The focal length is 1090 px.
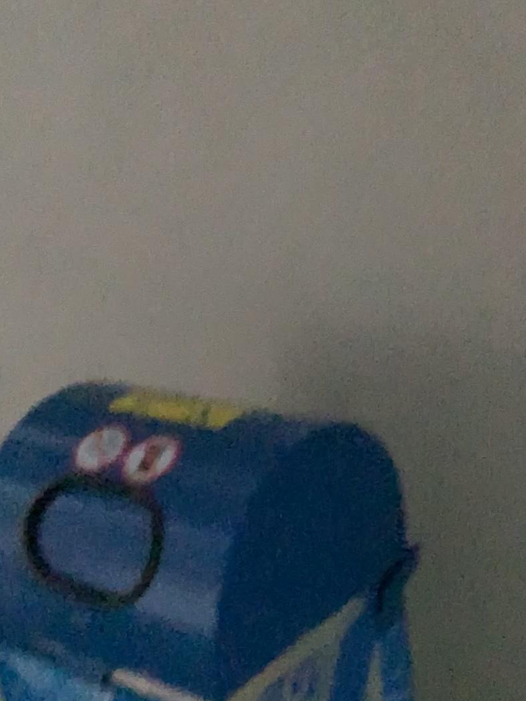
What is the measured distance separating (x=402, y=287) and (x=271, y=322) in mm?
234

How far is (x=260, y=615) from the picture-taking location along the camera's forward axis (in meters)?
1.11

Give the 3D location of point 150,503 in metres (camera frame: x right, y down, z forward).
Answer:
(-0.12, 0.16, 1.13)

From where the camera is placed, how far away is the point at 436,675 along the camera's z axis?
63.7 inches

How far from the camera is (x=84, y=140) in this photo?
1.69 m

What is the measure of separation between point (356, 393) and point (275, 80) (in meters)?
0.45

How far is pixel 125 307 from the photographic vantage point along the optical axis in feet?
5.80

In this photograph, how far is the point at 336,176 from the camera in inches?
57.4

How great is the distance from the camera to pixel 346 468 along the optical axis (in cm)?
122

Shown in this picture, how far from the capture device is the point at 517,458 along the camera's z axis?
1.45 meters

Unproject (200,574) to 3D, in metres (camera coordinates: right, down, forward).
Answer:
(-0.06, 0.22, 1.07)

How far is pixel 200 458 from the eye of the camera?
1133mm

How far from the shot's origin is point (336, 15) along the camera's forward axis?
138cm

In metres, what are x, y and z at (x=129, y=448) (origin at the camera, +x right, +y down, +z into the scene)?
(-0.15, 0.11, 1.19)
